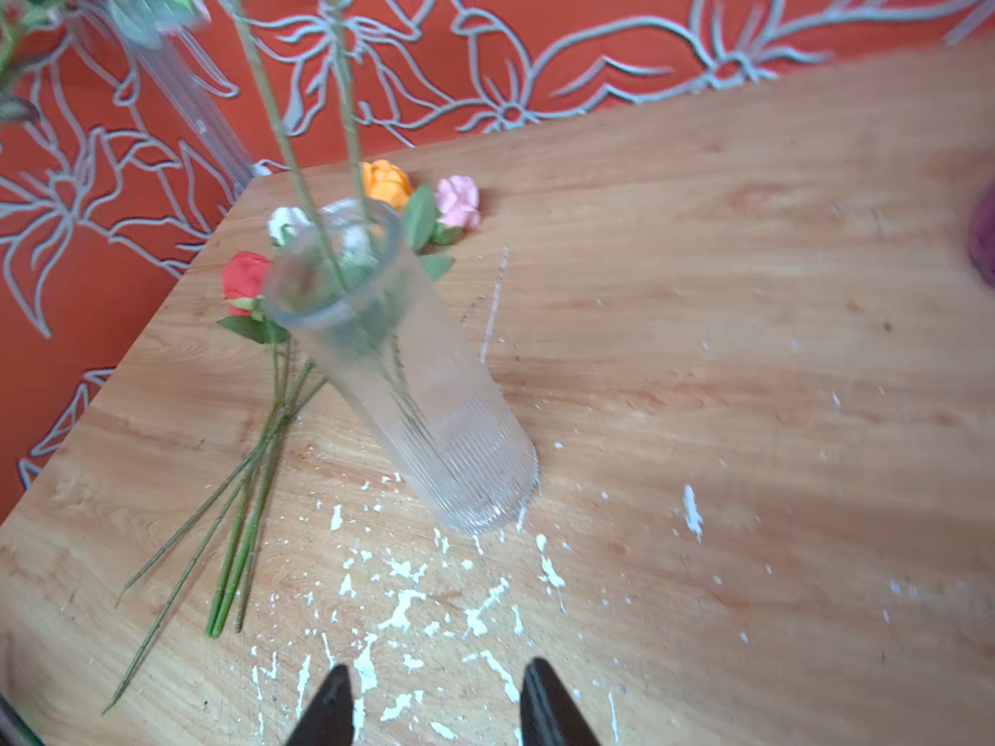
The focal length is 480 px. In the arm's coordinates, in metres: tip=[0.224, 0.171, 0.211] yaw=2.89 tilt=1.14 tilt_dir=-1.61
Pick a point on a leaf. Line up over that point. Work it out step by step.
Leaf: at (421, 211)
Spot straight below the gripper: (597, 741)
Gap right in the picture ≈ -0.078 m
Gap up in the picture ≈ 0.402 m
Picture right, in the arm's axes = (cos(yaw), sin(yaw)) = (cos(2.89), sin(2.89)) = (-0.969, 0.249)
Picture up, in the arm's axes = (-sin(yaw), cos(yaw)) = (-0.249, -0.969)
Move = gap right * picture right + gap up * picture up = -0.078 * (-0.969, 0.249) + 0.402 * (-0.249, -0.969) = (-0.025, -0.409) m
Goal = tip + move = (0.224, 0.171) + (-0.025, -0.409) = (0.199, -0.238) m
Distance to move = sqrt((-0.025)^2 + (-0.409)^2) = 0.410 m
Lined up before moving (within 0.02 m)? 0.410 >= 0.02, so no
